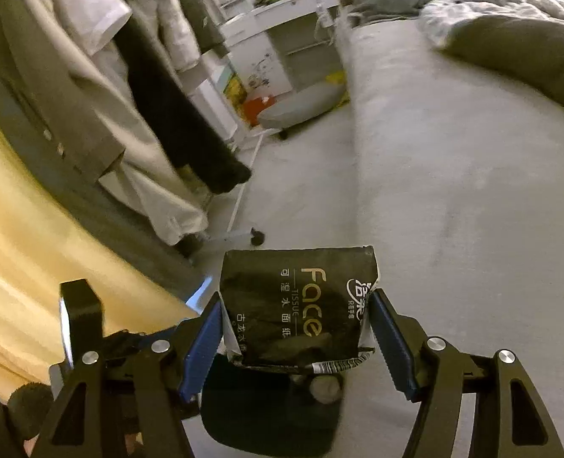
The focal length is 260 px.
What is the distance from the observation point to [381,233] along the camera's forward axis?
206 mm

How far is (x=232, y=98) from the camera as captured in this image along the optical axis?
53.83 inches

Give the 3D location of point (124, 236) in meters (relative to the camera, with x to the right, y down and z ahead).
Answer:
(-0.421, 0.021, 0.602)

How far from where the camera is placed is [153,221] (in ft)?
1.89

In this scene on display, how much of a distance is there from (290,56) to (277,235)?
4.199 feet

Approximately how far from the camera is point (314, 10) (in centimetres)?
104.6

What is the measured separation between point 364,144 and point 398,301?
0.709 ft

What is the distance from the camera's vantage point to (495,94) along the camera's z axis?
219mm

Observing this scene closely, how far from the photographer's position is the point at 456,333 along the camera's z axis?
12.0 cm

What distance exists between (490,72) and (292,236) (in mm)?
707

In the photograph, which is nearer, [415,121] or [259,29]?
[415,121]

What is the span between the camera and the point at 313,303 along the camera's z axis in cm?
10.6

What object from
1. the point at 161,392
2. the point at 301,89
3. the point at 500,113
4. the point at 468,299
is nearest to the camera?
the point at 161,392

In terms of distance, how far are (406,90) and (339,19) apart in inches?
44.80

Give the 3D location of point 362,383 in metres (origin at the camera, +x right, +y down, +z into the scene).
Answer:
(0.052, 0.104, 0.146)

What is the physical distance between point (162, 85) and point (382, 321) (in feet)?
1.88

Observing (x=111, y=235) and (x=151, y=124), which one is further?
(x=111, y=235)

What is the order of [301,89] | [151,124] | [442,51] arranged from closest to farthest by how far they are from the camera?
[442,51] < [151,124] < [301,89]

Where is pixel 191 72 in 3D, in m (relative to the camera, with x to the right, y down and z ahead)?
(-0.381, -0.639, 0.879)

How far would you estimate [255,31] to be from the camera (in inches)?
46.41

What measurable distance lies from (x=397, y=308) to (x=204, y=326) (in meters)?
0.13

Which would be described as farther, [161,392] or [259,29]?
[259,29]

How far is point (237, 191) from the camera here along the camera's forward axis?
1092 mm
